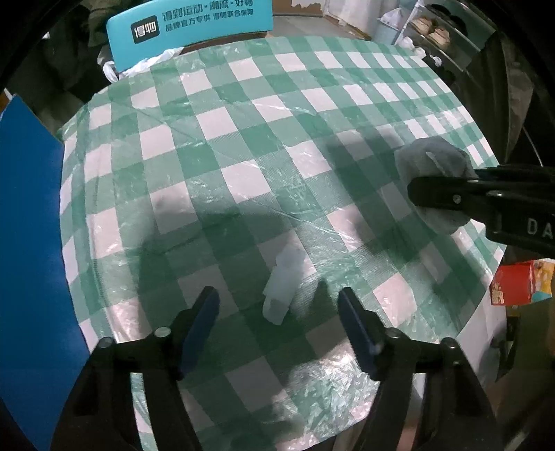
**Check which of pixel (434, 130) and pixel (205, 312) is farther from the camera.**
pixel (434, 130)

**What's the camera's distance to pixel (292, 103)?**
around 18.8 cm

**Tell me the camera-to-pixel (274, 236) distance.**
around 15.0 cm

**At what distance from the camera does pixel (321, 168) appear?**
around 17.3 cm

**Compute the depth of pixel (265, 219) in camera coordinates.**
around 15.3 cm

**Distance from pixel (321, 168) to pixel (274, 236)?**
around 7.5 cm

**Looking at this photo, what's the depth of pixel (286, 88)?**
around 19.1 cm

